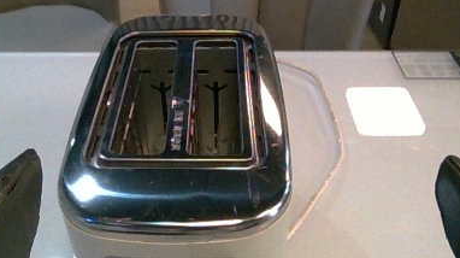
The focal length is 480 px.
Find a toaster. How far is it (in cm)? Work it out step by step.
Pixel: (176, 186)
Edge pixels: (59, 180), (290, 180)
Size in the image = 290 − 59 = 231 px
Real size ≈ 14.4 cm
Depth = focal length × real size ÷ size in the image = 480 × 14.4 ÷ 231 = 29.9 cm
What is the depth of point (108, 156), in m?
0.315
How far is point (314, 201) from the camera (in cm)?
51.1
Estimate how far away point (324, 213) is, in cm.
50.2
